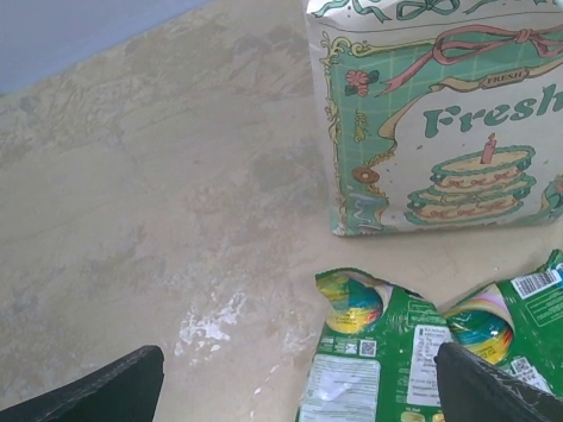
Along the approach vector, what's the offset from the TCP to the bag at [473, 119]? Tell me briefly. -> Still 6.4 in.
Check whether the bag at [473, 119] lies right of the TCP. -> yep
Would the gripper have to move left or right to meet the green packet at [371, 375]? Tell me briefly. -> Right.
